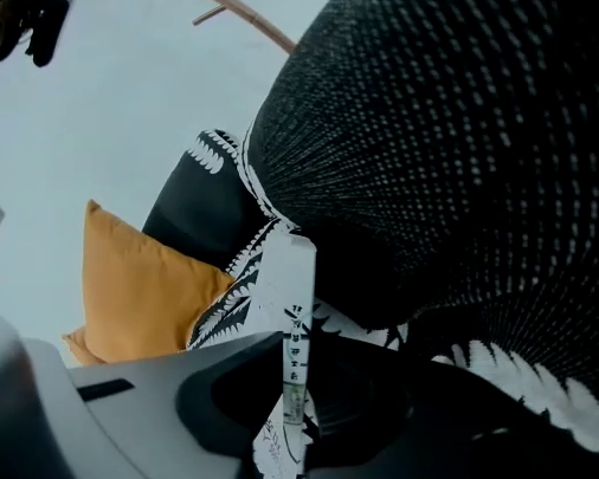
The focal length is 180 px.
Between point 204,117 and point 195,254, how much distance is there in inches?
15.60

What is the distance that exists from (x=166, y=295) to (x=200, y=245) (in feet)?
0.525

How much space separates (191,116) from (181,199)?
0.809 feet

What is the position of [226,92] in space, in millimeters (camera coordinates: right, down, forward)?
(-212, -432, 421)

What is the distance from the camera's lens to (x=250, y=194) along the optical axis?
436 millimetres

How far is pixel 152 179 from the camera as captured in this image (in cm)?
42.9

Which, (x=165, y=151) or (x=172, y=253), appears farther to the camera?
(x=165, y=151)

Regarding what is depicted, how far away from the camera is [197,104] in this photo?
40.4 cm

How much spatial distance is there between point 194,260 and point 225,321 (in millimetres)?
177

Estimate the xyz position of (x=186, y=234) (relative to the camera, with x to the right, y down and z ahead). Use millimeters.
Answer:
(-303, -14, 435)

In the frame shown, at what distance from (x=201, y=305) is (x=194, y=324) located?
0.186ft

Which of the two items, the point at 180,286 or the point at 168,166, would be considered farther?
the point at 168,166

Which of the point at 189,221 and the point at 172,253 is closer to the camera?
the point at 172,253

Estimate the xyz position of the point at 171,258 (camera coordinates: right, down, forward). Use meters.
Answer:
(-0.285, 0.040, 0.347)

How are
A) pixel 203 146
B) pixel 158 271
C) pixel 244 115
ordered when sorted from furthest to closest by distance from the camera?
pixel 244 115
pixel 203 146
pixel 158 271

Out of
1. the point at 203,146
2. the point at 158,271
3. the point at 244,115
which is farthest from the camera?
the point at 244,115

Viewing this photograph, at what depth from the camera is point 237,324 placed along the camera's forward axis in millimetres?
260

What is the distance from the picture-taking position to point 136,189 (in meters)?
0.419

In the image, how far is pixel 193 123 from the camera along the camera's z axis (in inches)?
16.59

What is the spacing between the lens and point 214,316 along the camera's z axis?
1.039ft

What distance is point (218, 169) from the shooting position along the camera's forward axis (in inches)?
16.15

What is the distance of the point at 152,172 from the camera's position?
42.2 cm

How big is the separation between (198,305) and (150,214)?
1.049 feet
